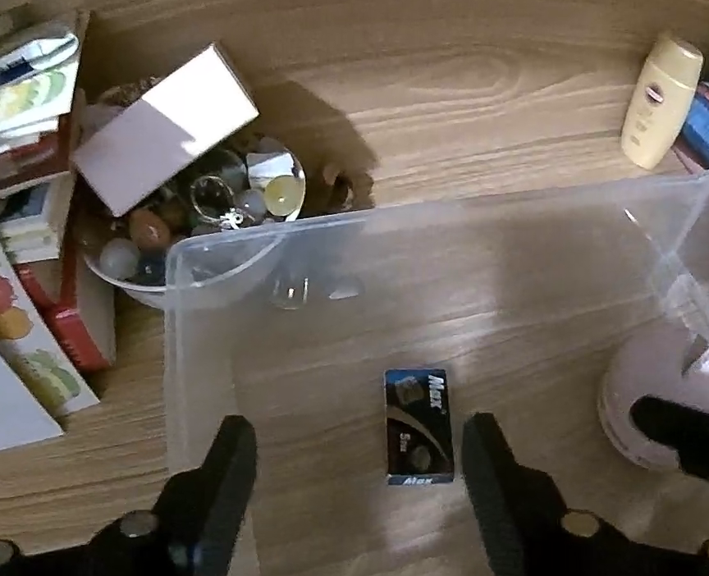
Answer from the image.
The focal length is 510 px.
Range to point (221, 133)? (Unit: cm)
18.0 centimeters or so.

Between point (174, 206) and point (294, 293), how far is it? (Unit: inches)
Close to 2.4 inches.

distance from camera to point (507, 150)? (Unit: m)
Maybe 0.331 meters.

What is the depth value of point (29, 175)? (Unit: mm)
Somewhere near 137 millimeters.

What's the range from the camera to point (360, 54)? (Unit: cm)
It's roughly 25.1 centimeters from the lens.

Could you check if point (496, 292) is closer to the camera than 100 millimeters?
no

